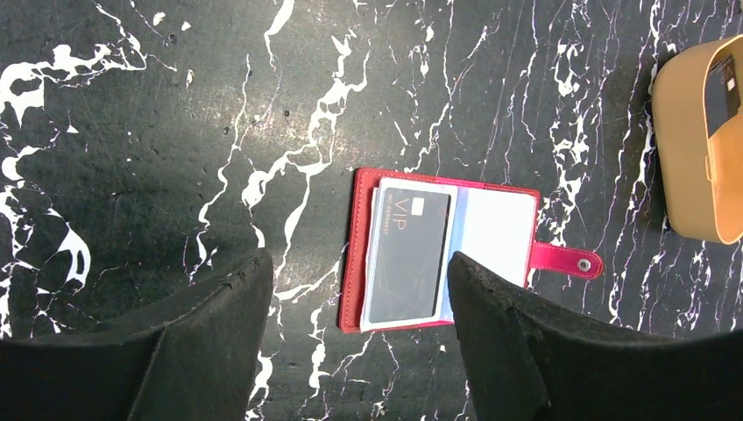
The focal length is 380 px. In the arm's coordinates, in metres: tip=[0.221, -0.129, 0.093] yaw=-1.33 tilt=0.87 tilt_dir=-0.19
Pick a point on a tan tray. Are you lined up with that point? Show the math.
Tan tray: at (700, 158)
Where the gripper would land if lowered vertically: (299, 231)
Gap right in the image ≈ 0.348 m
Gap up in the image ≈ 0.049 m
Image right, in the arm's axes = (cos(yaw), sin(yaw)) = (cos(-1.33), sin(-1.33)) = (0.238, -0.971)
Image up, in the arm's axes = (-sin(yaw), cos(yaw)) = (0.971, 0.238)
Move = gap right · image right + gap up · image up = 0.348 · (0.238, -0.971) + 0.049 · (0.971, 0.238) = (0.130, -0.326) m
New position = tip + move = (0.221, -0.129) + (0.130, -0.326) = (0.351, -0.455) m
Distance to move = √(0.130² + (-0.326)²) = 0.351 m
Lined up (within 0.02 m)? 0.351 ≥ 0.02, so no
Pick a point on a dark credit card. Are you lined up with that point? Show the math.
Dark credit card: at (413, 217)
Where the gripper would land if lowered vertically: (299, 231)
Gap right in the image ≈ 0.072 m
Gap up in the image ≈ 0.006 m
Image right, in the arm's axes = (cos(yaw), sin(yaw)) = (cos(-1.33), sin(-1.33)) = (0.238, -0.971)
Image up, in the arm's axes = (-sin(yaw), cos(yaw)) = (0.971, 0.238)
Move = gap right · image right + gap up · image up = 0.072 · (0.238, -0.971) + 0.006 · (0.971, 0.238) = (0.023, -0.068) m
New position = tip + move = (0.221, -0.129) + (0.023, -0.068) = (0.244, -0.197) m
Distance to move = √(0.023² + (-0.068)²) = 0.072 m
Lined up (within 0.02 m)? 0.072 ≥ 0.02, so no
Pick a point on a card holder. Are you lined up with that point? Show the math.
Card holder: at (514, 254)
Where the gripper would land if lowered vertically: (299, 231)
Gap right in the image ≈ 0.163 m
Gap up in the image ≈ -0.027 m
Image right, in the arm's axes = (cos(yaw), sin(yaw)) = (cos(-1.33), sin(-1.33)) = (0.238, -0.971)
Image up, in the arm's axes = (-sin(yaw), cos(yaw)) = (0.971, 0.238)
Move = gap right · image right + gap up · image up = 0.163 · (0.238, -0.971) + (-0.027) · (0.971, 0.238) = (0.013, -0.165) m
New position = tip + move = (0.221, -0.129) + (0.013, -0.165) = (0.234, -0.294) m
Distance to move = √(0.013² + (-0.165)²) = 0.166 m
Lined up (within 0.02 m)? 0.166 ≥ 0.02, so no
